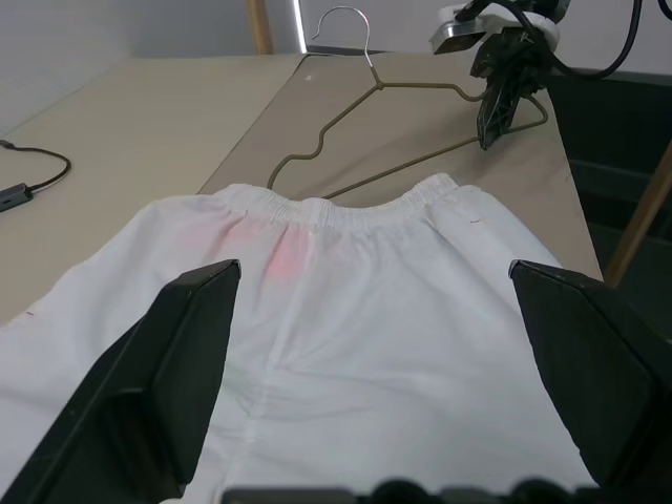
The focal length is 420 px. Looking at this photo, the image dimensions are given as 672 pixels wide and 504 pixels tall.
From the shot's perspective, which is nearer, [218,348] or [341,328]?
[218,348]

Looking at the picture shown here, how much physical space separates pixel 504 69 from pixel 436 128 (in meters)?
0.131

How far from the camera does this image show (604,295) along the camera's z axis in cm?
7.6

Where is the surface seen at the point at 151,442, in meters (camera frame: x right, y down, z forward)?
(-0.028, 0.030, 0.064)

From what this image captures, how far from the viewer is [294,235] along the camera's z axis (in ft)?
1.169

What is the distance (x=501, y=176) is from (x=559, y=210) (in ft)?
0.223

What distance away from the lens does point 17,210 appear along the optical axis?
459 mm

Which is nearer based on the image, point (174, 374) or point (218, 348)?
point (174, 374)

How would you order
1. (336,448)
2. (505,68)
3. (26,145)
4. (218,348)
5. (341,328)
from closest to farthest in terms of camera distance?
(218,348), (336,448), (341,328), (505,68), (26,145)

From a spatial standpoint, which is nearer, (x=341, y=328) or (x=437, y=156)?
(x=341, y=328)

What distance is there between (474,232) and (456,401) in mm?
137

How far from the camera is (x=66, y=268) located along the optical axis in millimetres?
376

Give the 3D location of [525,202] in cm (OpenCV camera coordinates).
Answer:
(17.7, -4.6, 38.0)

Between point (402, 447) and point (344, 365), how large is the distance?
0.203ft

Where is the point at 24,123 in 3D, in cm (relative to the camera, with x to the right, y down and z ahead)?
(-48.2, -20.1, 64.3)

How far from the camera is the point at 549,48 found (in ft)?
1.187

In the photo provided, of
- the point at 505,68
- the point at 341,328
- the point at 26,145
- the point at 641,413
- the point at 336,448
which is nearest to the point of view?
the point at 641,413

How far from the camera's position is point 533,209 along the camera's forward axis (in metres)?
0.371

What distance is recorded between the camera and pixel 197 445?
0.075 metres

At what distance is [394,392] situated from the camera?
0.815 feet

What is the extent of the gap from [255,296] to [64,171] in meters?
0.362

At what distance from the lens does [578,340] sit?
7.7 centimetres

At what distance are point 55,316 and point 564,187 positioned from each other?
0.457 m
